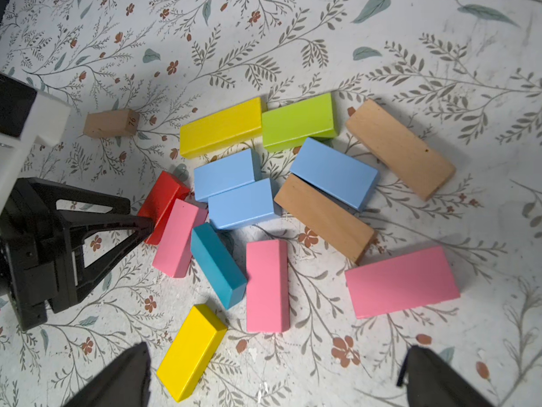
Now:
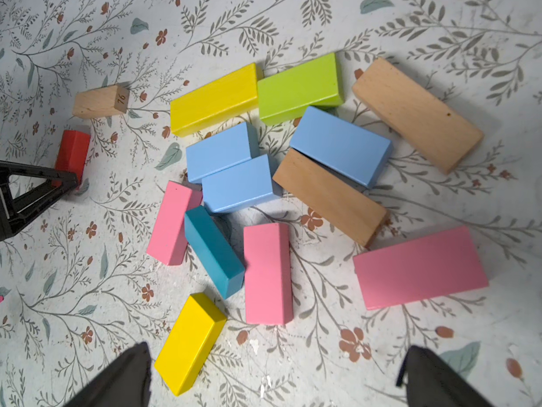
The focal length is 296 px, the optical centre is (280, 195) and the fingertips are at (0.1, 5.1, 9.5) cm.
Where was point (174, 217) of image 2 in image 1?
[181, 232]
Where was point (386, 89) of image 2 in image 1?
[374, 126]
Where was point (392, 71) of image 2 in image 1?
[380, 111]
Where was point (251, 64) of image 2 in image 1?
[256, 97]
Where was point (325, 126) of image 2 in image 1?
[322, 155]
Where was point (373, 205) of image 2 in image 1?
[362, 226]
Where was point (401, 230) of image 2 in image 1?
[386, 249]
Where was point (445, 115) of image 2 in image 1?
[423, 151]
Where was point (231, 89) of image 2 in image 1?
[238, 119]
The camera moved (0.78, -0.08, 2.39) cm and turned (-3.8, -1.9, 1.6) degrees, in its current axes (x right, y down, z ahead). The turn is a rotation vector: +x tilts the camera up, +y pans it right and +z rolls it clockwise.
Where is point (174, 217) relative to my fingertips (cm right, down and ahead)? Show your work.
In image 1: (181, 232)
Lens distortion: small
With the camera's turn undone = (181, 232) rotated by (3.8, 1.9, -1.6) degrees = (193, 214)
Shift in x = 193 - 174 = 19 px
Pixels from centre = 193 - 280 = -87 px
Depth = (focal length · move right - pixels from centre · move ahead) / shift = (296 · 0.78 - (-87) · 2.39) / 19 = (230.88 - (-207.93)) / 19 = 438.81 / 19 = 23.1 cm
Right of the camera = (x - centre x) · depth / focal length = (174 - 280) · 23.1 / 296 = -8.3 cm
Down from the camera = (y - centre y) · depth / focal length = (217 - 195) · 23.1 / 296 = 1.7 cm
From the fingertips = (right, down, depth) - fingertips = (-8.3, 1.7, 23.1) - (0.1, 5.1, 9.5) = (-8.4, -3.4, 13.6) cm
Is that point where the fingertips would close? no
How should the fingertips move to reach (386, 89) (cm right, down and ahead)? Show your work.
In image 1: (374, 126)
Lens distortion: small, but non-square pixels can throw off triangulation
Estimated depth ≈ 17.9 cm
Right of the camera ≈ 6.4 cm
Down from the camera ≈ -6.0 cm
From the fingertips = (right, down, depth) - fingertips = (6.4, -6.0, 17.9) - (0.1, 5.1, 9.5) = (6.3, -11.1, 8.4) cm
Is that point where the fingertips would close? no
